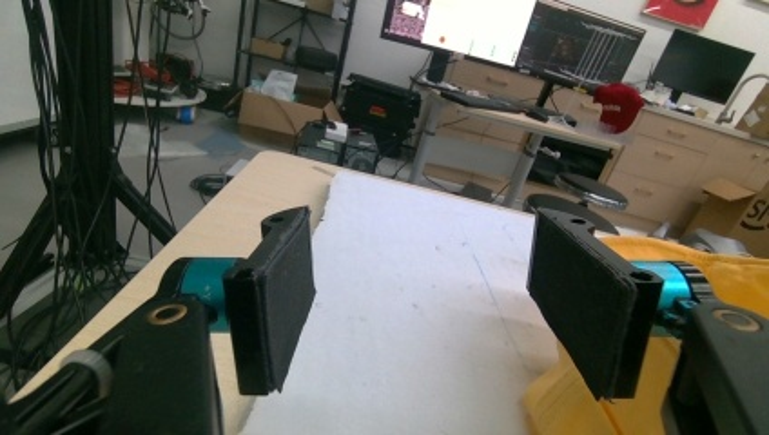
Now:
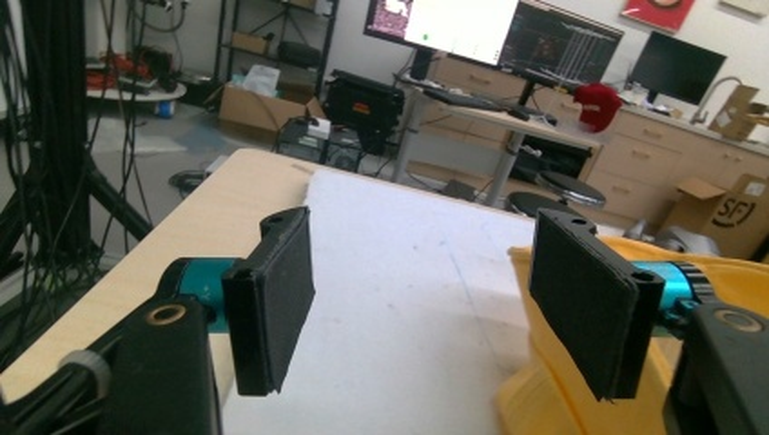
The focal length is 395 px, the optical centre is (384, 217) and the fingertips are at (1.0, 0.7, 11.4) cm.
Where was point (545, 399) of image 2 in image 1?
[576, 399]
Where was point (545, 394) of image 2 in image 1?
[576, 394]
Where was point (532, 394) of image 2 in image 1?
[563, 394]
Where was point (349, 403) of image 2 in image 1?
[376, 401]
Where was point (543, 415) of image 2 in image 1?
[575, 416]
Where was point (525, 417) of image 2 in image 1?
[555, 417]
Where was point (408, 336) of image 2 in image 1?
[434, 335]
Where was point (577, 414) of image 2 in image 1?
[611, 414]
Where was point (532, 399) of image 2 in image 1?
[563, 399]
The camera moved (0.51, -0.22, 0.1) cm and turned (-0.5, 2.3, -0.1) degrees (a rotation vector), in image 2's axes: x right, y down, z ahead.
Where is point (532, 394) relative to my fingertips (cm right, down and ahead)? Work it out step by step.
Same point in image 1: (563, 394)
Lens distortion: small
Corrected for the turn = (563, 394) rotated by (0.5, -2.3, 0.1) degrees = (543, 387)
Shift in x = 543 - 532 = 11 px
Pixels from centre = 543 - 384 = 159 px
Depth = (focal length × move right - pixels from centre × move ahead) / shift = (395 × 0.51 - 159 × 0.1) / 11 = (201.45 - 15.9) / 11 = 185.55 / 11 = 16.9 cm
Right of the camera = (x - centre x) × depth / focal length = (532 - 384) × 16.9 / 395 = 6.3 cm
Down from the camera = (y - centre y) × depth / focal length = (394 - 217) × 16.9 / 395 = 7.6 cm
Offset = (right, down, depth) - fingertips = (6.3, 7.6, 16.9) - (1.0, 0.7, 11.4) = (5.3, 6.9, 5.5) cm
If I closed now, would that point be between the fingertips? no
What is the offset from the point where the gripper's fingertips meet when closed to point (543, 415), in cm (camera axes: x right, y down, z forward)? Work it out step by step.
Same point in image 1: (575, 416)
Lens distortion: small
Corrected for the turn = (575, 416) rotated by (0.5, -2.3, 0.1) degrees = (555, 408)
Shift in x = 555 - 543 = 12 px
Pixels from centre = 555 - 384 = 171 px
Depth = (focal length × move right - pixels from centre × move ahead) / shift = (395 × 0.51 - 171 × 0.1) / 12 = (201.45 - 17.1) / 12 = 184.35 / 12 = 15.4 cm
Right of the camera = (x - centre x) × depth / focal length = (543 - 384) × 15.4 / 395 = 6.2 cm
Down from the camera = (y - centre y) × depth / focal length = (415 - 217) × 15.4 / 395 = 7.7 cm
Offset = (right, down, depth) - fingertips = (6.2, 7.7, 15.4) - (1.0, 0.7, 11.4) = (5.2, 7.0, 4.0) cm
If I closed now, would that point be between the fingertips? no
